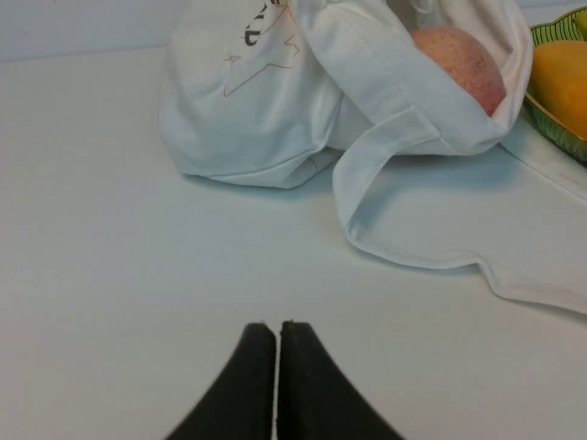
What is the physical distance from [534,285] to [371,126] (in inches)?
5.12

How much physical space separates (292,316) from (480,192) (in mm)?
161

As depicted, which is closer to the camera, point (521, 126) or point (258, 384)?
point (258, 384)

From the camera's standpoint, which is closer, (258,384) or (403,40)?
(258,384)

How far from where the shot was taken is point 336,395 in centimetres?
8.6

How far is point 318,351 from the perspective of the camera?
0.099m

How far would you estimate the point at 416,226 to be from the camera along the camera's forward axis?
35.8 cm

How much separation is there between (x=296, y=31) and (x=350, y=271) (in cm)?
14.3

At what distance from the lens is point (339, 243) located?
13.84 inches

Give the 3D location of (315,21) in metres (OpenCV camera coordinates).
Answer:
(0.012, -0.107, 0.302)

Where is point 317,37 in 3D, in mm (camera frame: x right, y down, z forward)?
(13, -99, 301)

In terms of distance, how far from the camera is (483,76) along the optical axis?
1.141 feet

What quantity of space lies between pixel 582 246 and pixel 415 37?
0.537 feet

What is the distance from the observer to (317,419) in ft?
0.260

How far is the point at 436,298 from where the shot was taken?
0.317 meters

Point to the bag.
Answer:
(251, 115)

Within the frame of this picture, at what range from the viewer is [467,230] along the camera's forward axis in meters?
0.354

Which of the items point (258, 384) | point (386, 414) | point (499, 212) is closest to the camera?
point (258, 384)
